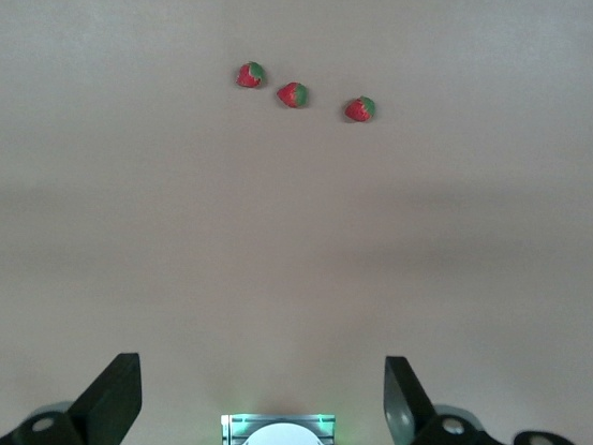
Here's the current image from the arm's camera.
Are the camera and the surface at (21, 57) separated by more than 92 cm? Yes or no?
No

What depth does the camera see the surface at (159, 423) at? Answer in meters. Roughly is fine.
0.72

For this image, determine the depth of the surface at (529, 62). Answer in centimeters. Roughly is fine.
55

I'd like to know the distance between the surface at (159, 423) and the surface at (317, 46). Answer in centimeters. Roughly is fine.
66

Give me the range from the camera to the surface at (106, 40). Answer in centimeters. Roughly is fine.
52

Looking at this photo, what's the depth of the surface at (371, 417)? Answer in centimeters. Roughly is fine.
74

